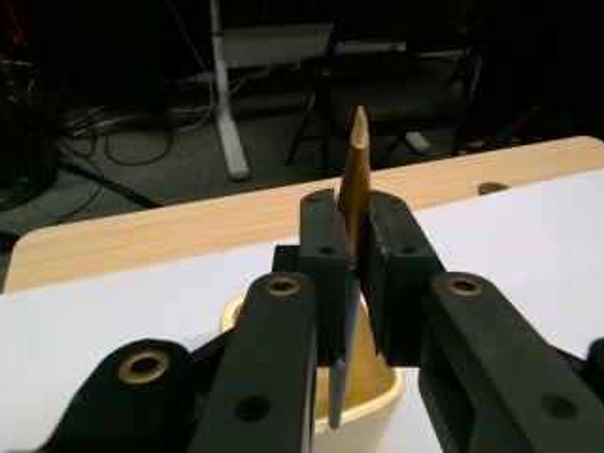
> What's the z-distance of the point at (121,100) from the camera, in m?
around 1.687 m
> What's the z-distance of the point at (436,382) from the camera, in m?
around 0.076 m
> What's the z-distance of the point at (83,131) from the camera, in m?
around 1.636 m
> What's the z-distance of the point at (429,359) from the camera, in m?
around 0.079 m
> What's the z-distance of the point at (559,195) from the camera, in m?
around 0.473 m
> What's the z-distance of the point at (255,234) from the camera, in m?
around 0.441 m
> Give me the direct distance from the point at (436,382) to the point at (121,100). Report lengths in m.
around 1.860 m
